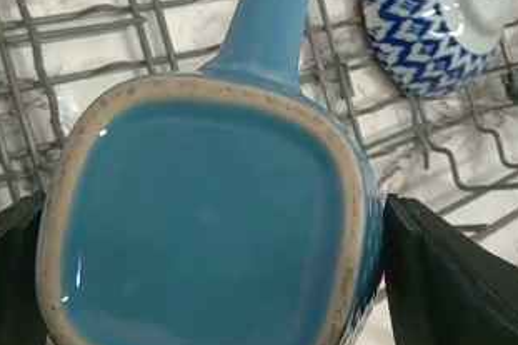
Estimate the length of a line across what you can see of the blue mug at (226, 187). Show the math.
Actual size ≈ 5.3 cm
Endpoints: (40, 240), (358, 151)
Size in pixels = √((358 - 40)² + (240 - 151)²) = 330 px
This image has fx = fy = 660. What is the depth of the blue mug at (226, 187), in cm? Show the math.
Depth = focal length × actual size / size in pixels = 660 × 5.3 / 330 = 10.6 cm
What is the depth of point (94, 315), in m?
0.10
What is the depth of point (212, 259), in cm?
10.1
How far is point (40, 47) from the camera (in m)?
0.31
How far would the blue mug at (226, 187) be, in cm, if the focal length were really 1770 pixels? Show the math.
Depth = focal length × actual size / size in pixels = 1770 × 5.3 / 330 = 28.4 cm
